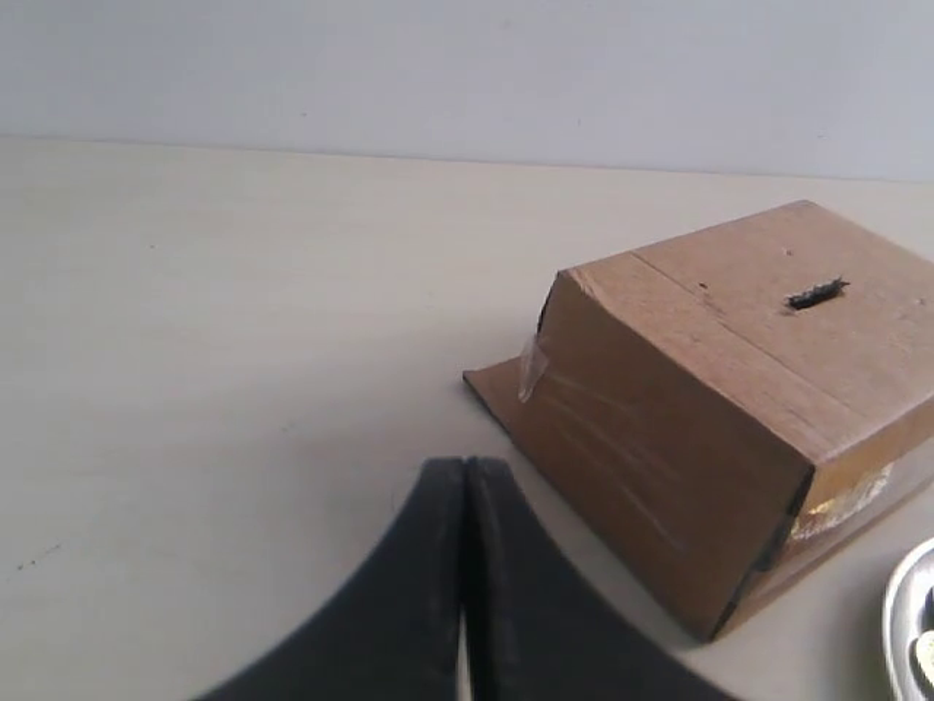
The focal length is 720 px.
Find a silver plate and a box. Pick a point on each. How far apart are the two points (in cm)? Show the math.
Silver plate: pixel (907, 609), depth ≈ 31.4 cm
Box: pixel (724, 430), depth ≈ 26.6 cm
Gap in the image plane ≈ 12.8 cm
Depth gap = 31.4 - 26.6 = 4.8 cm
Distance = sqrt(gap in the image plane^2 + depth gap^2) = sqrt(12.8^2 + 4.8^2) = 13.7 cm
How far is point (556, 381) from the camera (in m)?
0.339
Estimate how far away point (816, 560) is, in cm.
32.3
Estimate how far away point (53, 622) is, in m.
0.278
